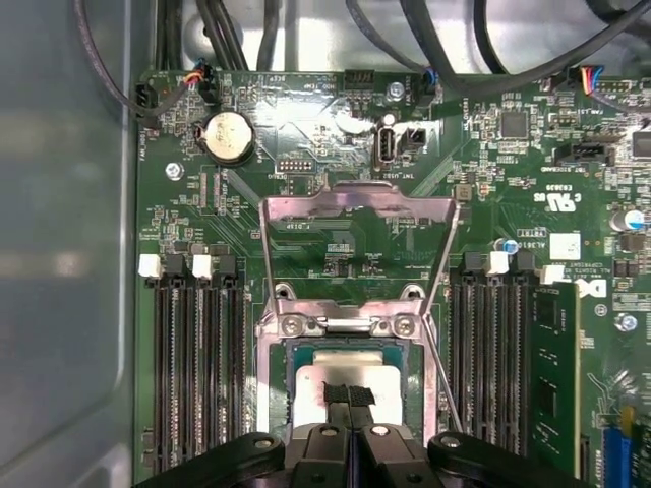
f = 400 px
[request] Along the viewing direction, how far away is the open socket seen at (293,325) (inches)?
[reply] About 6.6 in
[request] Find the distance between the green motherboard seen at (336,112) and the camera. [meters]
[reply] About 0.175 m
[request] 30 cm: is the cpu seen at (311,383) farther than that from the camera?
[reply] No
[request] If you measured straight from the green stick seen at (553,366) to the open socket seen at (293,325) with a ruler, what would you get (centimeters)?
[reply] About 10.2 cm
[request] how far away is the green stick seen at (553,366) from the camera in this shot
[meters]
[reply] About 0.153 m
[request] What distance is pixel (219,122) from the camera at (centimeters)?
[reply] About 16.8 cm
